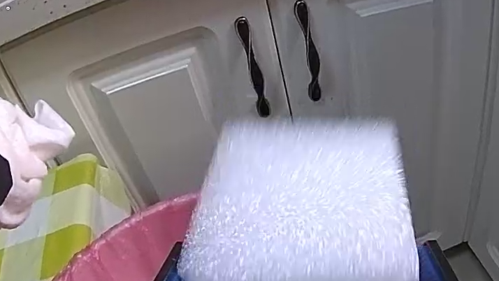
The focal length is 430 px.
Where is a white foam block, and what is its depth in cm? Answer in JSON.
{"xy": [300, 258], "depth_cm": 10.3}
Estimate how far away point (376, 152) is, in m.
0.130
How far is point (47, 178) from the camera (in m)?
0.428
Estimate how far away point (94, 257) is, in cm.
25.0
